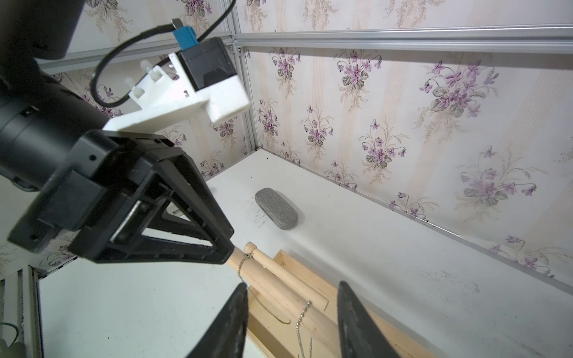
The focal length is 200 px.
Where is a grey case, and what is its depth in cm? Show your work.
Location: (281, 213)
Endpoints: (268, 216), (285, 200)
Apparent size = sqrt((285 - 268)^2 + (216 - 200)^2) = 23 px
True size ≈ 6.2 cm
Distance from the camera = focal length * true size / apparent size = 200 * 6.2 / 23 = 53.9 cm
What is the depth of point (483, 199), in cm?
44.8
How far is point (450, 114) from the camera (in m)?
0.42
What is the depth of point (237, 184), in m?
0.70
